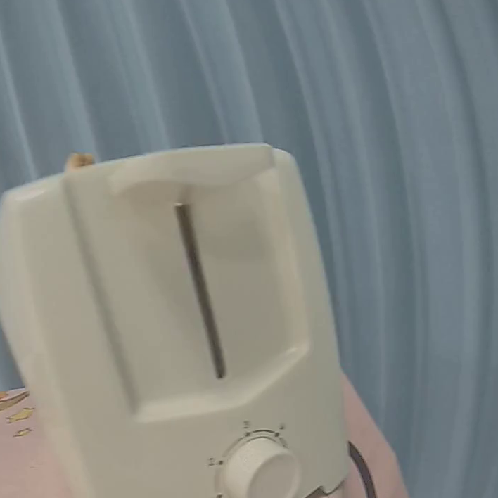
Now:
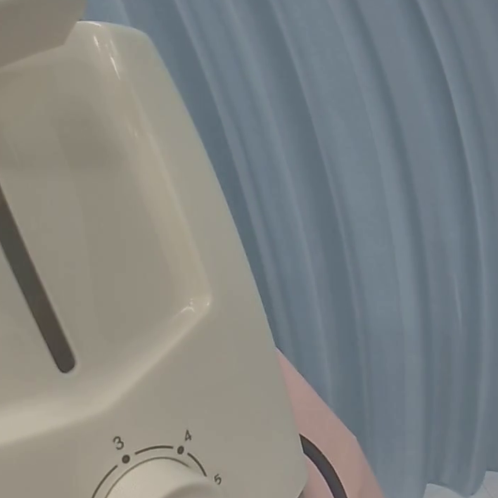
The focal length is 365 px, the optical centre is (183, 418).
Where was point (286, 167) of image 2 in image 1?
[370, 190]
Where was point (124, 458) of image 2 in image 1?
[246, 433]
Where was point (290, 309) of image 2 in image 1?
[356, 325]
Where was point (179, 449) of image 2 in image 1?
[276, 434]
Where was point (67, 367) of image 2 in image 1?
[221, 375]
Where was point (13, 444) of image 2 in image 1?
[191, 416]
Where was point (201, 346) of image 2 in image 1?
[298, 374]
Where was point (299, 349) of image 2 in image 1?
[359, 364]
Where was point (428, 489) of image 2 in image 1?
out of view
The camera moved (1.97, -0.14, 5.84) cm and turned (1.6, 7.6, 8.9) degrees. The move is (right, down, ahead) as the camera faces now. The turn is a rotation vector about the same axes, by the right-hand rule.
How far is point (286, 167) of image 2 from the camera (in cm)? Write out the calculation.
In image 1: (370, 190)
Lens distortion: too large to triangulate
Estimated depth ≈ 63.1 cm
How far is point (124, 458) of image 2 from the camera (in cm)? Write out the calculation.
In image 1: (246, 433)
Lens distortion: small
Corrected for the turn = (246, 433) rotated by (-1.6, -7.6, -8.9) degrees = (200, 437)
Shift in x = 200 - 124 = 76 px
Pixels from centre = 200 - 183 = 17 px
Depth = (focal length · move right - pixels from centre · move ahead) / shift = (365 · 1.97 - 17 · 5.84) / 76 = (719.05 - 99.28) / 76 = 619.77 / 76 = 8.2 cm
